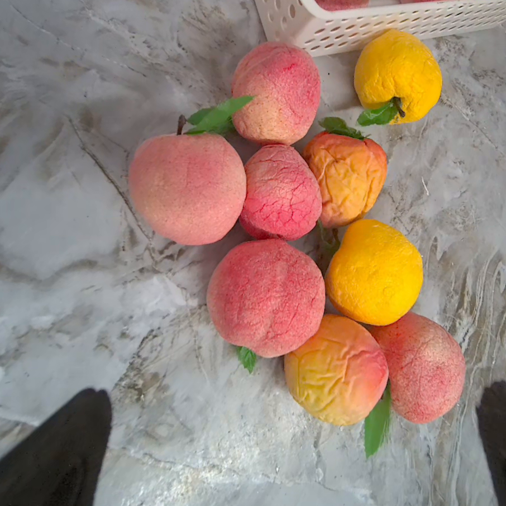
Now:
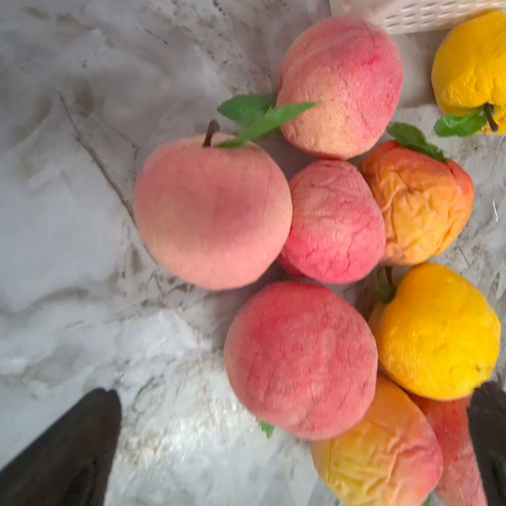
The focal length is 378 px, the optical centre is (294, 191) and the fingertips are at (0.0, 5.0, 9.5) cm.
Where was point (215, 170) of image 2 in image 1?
[185, 147]
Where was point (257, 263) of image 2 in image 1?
[223, 215]
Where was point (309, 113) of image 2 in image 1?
[251, 108]
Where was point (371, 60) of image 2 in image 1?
[290, 66]
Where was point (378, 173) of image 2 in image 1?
[313, 153]
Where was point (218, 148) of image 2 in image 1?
[186, 135]
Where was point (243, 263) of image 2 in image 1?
[211, 213]
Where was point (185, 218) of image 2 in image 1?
[166, 181]
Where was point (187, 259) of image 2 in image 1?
[170, 213]
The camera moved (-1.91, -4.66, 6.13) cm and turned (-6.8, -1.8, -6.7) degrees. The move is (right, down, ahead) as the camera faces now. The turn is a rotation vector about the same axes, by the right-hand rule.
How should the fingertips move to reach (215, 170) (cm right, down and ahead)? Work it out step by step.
Match in image 1: (185, 147)
Lens distortion: small
Corrected for the turn = (185, 147) rotated by (6.8, 1.8, 6.7) degrees = (204, 89)
Disparity in y = 89 - 170 = -81 px
Pixels from centre = 89 - 191 = -102 px
Depth = (focal length * move down - pixels from centre * move ahead) / disparity = (378 * (-4.66) - (-102) * 6.13) / (-81) = (-1761.48 - (-625.26)) / (-81) = -1136.22 / (-81) = 14.0 cm
Right of the camera = (x - centre x) * depth / focal length = (215 - 294) * 14.0 / 378 = -2.9 cm
Down from the camera = (y - centre y) * depth / focal length = (170 - 191) * 14.0 / 378 = -0.8 cm
Offset = (right, down, depth) - fingertips = (-2.9, -0.8, 14.0) - (0.0, 5.0, 9.5) = (-2.9, -5.8, 4.5) cm
Between the fingers? no
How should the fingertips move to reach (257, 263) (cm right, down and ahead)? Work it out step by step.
Match in image 1: (223, 215)
Lens distortion: small
Corrected for the turn = (223, 215) rotated by (6.8, 1.8, 6.7) degrees = (235, 162)
Disparity in y = 162 - 263 = -101 px
Pixels from centre = 162 - 191 = -29 px
Depth = (focal length * move down - pixels from centre * move ahead) / disparity = (378 * (-4.66) - (-29) * 6.13) / (-101) = (-1761.48 - (-177.77)) / (-101) = -1583.71 / (-101) = 15.7 cm
Right of the camera ≈ -1.5 cm
Down from the camera ≈ 2.8 cm
Offset = (right, down, depth) - fingertips = (-1.5, 2.8, 15.7) - (0.0, 5.0, 9.5) = (-1.5, -2.2, 6.2) cm
Between the fingers? no
